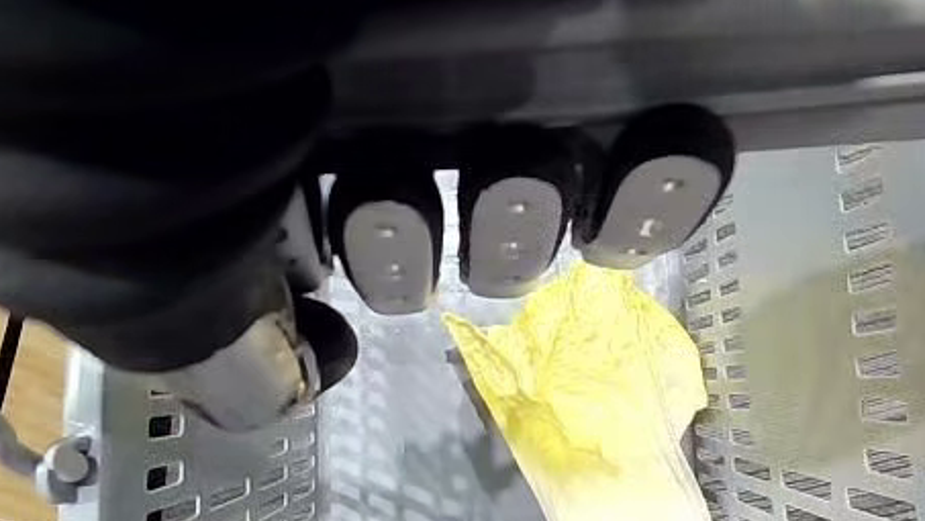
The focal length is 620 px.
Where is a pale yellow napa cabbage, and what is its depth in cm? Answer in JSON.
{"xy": [591, 385], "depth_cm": 29.7}
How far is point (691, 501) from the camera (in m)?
0.283
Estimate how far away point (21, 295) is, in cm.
6.2
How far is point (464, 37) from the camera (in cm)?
7.0
